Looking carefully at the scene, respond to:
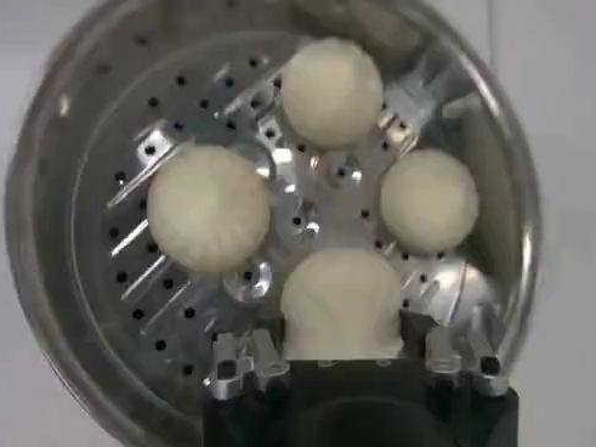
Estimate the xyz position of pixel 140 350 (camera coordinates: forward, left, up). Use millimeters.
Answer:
(240, 93, -75)

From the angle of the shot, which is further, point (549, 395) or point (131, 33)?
point (549, 395)

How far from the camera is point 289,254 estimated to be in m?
0.274

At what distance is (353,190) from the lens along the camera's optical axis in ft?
0.958

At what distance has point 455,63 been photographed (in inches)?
10.42

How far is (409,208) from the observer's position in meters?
0.270

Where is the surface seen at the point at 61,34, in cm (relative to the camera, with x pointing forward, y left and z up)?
(41.7, 23.9, 19.1)

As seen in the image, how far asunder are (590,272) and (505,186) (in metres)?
0.257

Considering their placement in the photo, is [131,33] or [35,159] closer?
[35,159]

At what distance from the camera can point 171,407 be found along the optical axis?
237 millimetres

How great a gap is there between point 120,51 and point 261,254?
0.481 ft

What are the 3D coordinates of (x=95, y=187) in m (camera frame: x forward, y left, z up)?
(0.251, 0.124, 0.022)

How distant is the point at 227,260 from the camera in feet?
0.757

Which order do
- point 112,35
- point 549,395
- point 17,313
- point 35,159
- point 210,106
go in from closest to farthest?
point 35,159 < point 112,35 < point 210,106 < point 17,313 < point 549,395

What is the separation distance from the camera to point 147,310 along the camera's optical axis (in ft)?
0.810

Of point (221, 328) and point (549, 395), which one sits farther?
point (549, 395)

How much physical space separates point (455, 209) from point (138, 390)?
0.738 feet

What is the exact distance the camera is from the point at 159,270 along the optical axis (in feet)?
0.829

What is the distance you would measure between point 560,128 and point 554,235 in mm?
136

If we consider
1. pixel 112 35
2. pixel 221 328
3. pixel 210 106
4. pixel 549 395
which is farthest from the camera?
pixel 549 395

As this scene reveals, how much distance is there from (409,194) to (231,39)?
168 millimetres

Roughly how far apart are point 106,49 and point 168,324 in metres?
0.158

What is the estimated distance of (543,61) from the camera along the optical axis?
0.478 metres
